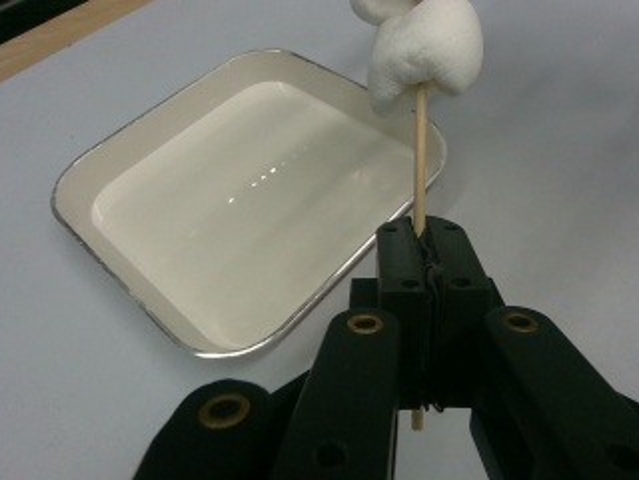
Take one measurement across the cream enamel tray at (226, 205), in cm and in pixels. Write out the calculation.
Physical span ~ 15.1 cm
Edge pixels: (130, 295), (352, 84)
Span in pixels = sqrt((352 - 130)**2 + (295 - 84)**2) = 306 px
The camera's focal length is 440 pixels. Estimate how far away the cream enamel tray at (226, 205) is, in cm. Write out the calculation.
Depth = focal length * physical span / span in pixels = 440 * 15.1 / 306 = 21.7 cm
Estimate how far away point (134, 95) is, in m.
0.276
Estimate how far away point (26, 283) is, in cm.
20.3
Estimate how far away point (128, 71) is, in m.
0.291
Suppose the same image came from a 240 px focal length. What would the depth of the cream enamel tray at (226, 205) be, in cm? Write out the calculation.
Depth = focal length * physical span / span in pixels = 240 * 15.1 / 306 = 11.8 cm
